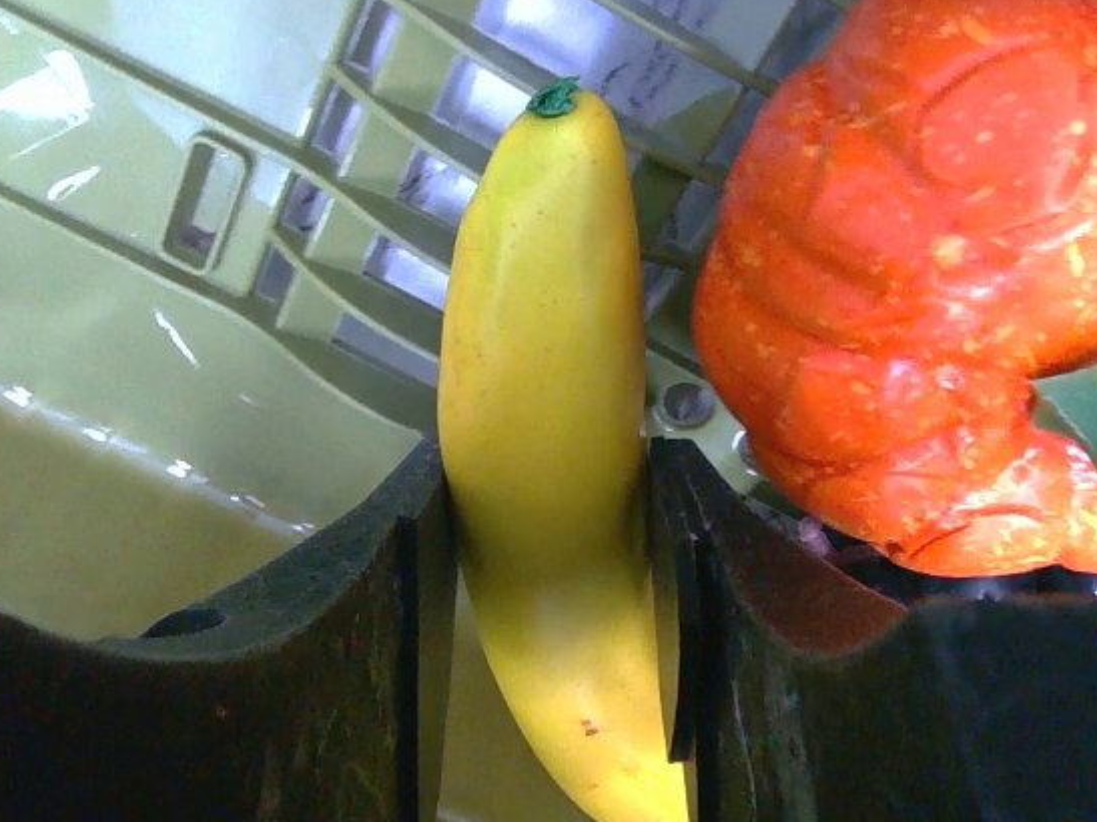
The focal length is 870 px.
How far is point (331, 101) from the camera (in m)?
0.14
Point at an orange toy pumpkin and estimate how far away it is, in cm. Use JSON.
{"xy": [1075, 171], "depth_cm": 7.9}
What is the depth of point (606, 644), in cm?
13.1
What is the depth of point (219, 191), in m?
0.15
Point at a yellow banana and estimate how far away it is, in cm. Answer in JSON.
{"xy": [540, 385], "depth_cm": 11.2}
